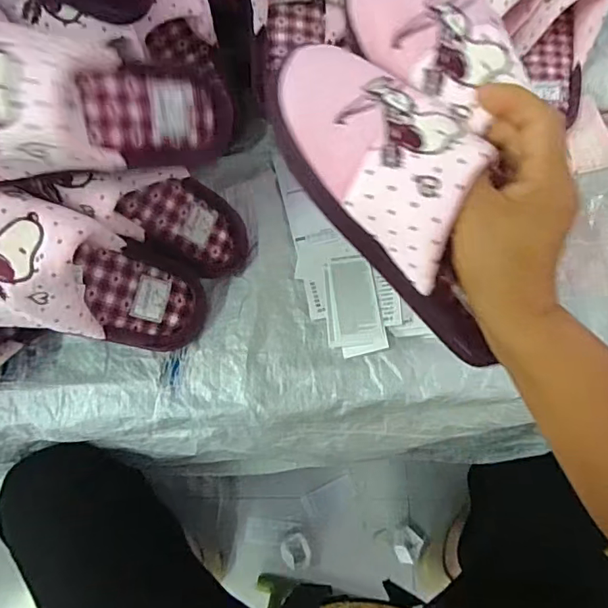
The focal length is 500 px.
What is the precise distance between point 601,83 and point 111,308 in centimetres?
56.4

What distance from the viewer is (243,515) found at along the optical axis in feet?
2.850

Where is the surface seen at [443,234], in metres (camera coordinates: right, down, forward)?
(0.082, -0.041, 0.297)

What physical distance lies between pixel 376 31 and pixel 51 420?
38.0 cm

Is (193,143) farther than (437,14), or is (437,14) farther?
(193,143)

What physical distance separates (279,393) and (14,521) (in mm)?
299

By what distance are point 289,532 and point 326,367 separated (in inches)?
21.43

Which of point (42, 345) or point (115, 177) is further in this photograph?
point (42, 345)

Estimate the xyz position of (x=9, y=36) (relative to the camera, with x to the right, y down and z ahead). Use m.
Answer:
(-0.161, -0.146, 0.275)

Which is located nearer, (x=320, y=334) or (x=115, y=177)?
(x=115, y=177)

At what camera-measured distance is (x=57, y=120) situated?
0.910ft

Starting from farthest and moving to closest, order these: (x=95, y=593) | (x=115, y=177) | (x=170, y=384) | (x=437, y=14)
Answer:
(x=95, y=593) → (x=170, y=384) → (x=115, y=177) → (x=437, y=14)

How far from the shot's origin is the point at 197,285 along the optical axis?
0.439m

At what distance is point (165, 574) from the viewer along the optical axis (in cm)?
53.7

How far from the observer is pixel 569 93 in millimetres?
534

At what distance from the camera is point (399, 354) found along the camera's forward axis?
1.451 feet

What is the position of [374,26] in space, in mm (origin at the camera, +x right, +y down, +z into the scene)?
(45, -179, 326)

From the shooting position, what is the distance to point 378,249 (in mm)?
319

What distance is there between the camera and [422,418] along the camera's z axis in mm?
485

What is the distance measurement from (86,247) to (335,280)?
21.0cm

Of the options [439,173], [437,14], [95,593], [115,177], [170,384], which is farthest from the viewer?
[95,593]

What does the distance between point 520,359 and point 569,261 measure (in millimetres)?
238

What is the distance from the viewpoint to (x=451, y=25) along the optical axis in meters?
0.319
